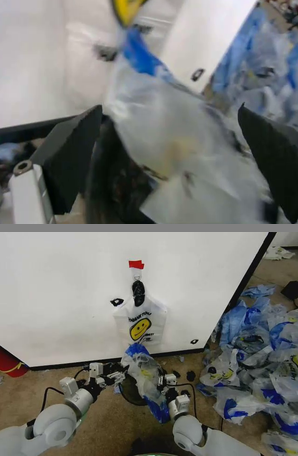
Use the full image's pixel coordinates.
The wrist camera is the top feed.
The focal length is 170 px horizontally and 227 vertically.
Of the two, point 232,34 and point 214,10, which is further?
point 232,34

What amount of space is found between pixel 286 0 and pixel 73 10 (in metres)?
4.865

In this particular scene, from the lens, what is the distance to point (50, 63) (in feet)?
1.257

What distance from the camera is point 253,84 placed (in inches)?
31.98

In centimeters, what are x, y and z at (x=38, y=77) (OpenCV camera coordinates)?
(-24.5, -5.8, 39.2)

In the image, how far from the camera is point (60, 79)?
42.1 centimetres

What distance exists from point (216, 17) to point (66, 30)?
44.6 centimetres

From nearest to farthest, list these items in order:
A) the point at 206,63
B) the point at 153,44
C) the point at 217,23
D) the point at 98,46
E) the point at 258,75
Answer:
the point at 98,46 → the point at 153,44 → the point at 217,23 → the point at 206,63 → the point at 258,75

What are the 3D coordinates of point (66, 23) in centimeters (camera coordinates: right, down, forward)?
(-14.4, -11.6, 30.6)

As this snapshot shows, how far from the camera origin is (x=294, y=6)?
3631mm

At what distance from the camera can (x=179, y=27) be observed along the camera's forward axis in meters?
0.493

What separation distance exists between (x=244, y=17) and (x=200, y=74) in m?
0.223

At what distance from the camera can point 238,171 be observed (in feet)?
0.726

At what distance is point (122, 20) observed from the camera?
28.4cm

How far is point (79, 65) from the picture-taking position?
0.323 m

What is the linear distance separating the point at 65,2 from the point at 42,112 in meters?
0.260

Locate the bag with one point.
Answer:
(167,148)

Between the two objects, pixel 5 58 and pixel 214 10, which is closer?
pixel 5 58
